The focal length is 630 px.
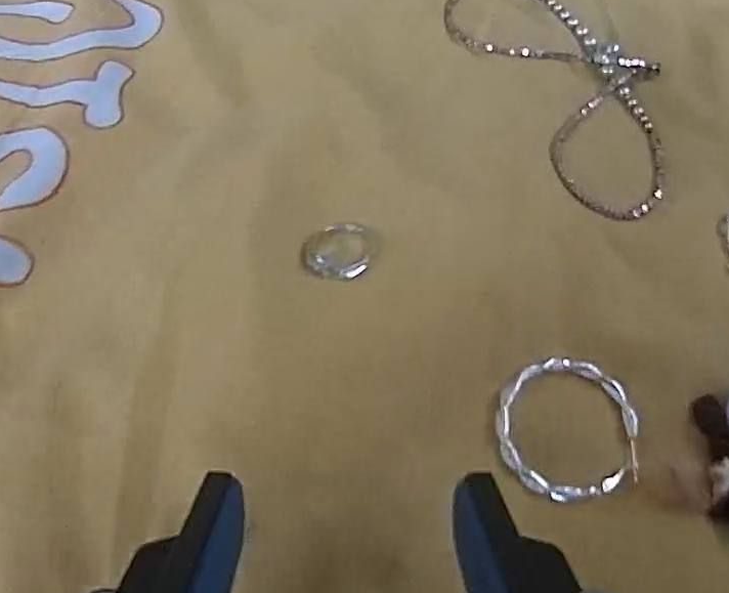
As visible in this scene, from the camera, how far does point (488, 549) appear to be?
93 mm

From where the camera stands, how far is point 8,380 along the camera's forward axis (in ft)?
0.49

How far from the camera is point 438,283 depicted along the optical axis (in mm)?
174

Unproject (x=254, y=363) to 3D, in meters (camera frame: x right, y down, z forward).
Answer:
(-0.028, 0.017, 0.158)

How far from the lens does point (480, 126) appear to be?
21.0 centimetres

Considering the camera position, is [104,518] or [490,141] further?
[490,141]

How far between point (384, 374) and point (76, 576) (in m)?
0.09

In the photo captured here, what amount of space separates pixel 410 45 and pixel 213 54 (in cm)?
7.6

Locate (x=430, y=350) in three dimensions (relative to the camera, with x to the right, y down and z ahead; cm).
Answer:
(1.7, 1.4, 16.3)

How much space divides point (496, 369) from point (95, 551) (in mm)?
109

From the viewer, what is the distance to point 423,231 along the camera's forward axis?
0.604 feet

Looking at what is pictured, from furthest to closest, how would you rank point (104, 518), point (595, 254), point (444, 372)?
point (595, 254)
point (444, 372)
point (104, 518)

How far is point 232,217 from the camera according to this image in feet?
0.60

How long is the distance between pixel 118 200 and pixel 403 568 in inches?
5.39

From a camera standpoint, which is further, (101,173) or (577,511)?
(101,173)

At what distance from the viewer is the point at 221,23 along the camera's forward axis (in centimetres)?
24.0

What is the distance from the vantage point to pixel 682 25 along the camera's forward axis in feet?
0.83

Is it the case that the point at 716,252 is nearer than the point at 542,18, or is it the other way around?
the point at 716,252

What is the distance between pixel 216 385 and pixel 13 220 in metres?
0.09

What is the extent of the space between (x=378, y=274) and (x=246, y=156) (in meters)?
0.06

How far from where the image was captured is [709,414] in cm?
15.1

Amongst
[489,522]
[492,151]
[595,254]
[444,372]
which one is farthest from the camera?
[492,151]

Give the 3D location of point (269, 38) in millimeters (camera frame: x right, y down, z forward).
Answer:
(-37, -103, 234)
